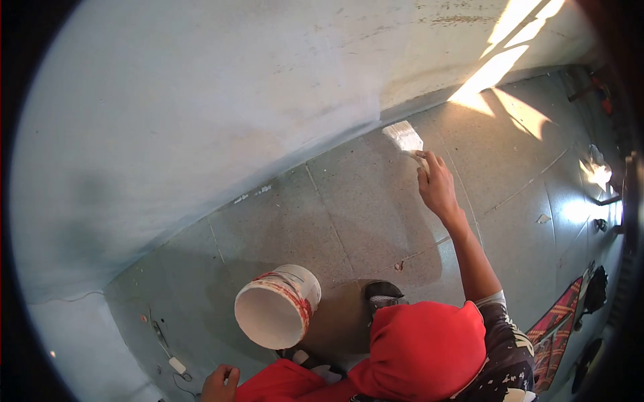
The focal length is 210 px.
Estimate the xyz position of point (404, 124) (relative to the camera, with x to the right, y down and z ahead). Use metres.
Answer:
(0.192, -0.190, 0.447)

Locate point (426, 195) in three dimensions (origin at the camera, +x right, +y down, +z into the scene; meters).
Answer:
(0.205, -0.016, 0.381)

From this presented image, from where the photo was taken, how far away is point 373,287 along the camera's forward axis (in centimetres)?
51.2

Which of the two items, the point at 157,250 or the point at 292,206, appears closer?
the point at 292,206

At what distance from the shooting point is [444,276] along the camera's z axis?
0.497 meters

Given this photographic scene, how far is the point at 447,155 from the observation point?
0.512 metres

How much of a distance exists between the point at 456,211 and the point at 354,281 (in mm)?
337

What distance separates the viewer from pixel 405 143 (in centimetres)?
43.1

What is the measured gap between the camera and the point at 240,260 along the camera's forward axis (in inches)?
23.98

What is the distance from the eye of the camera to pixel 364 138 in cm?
55.3

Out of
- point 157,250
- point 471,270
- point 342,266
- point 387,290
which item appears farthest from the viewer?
point 157,250

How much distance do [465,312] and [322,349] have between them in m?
0.519

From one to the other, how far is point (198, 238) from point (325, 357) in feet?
1.954

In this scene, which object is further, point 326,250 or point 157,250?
point 157,250

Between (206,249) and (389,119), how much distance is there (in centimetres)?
72.7

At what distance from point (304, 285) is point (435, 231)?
37.8cm

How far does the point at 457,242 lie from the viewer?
1.125ft

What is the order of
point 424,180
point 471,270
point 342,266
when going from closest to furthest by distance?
point 471,270 < point 424,180 < point 342,266

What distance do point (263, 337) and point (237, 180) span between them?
1.331 ft

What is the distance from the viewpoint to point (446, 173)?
367 mm

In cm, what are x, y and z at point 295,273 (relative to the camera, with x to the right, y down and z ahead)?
(-7.7, 18.5, 51.6)

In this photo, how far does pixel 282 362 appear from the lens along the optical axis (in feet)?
1.577
